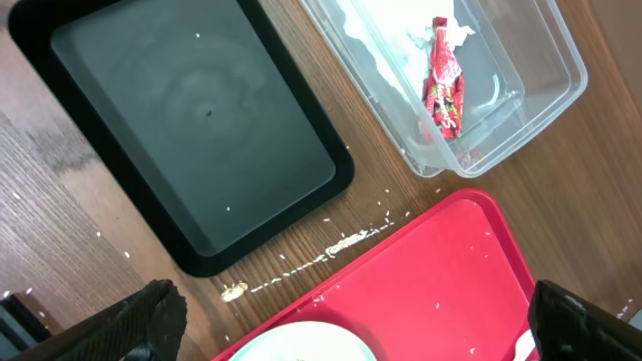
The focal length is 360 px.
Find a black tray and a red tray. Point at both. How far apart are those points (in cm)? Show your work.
Black tray: pixel (204, 125), depth ~ 35.7 cm
Red tray: pixel (429, 296), depth ~ 43.1 cm
Gap across the image ~ 30.8 cm
Depth gap = 43.1 - 35.7 = 7.4 cm
Total distance = sqrt(gap across the image**2 + depth gap**2) = sqrt(30.8**2 + 7.4**2) = 31.7 cm
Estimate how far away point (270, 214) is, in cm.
37.6
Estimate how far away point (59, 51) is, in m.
0.321
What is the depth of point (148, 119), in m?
0.343
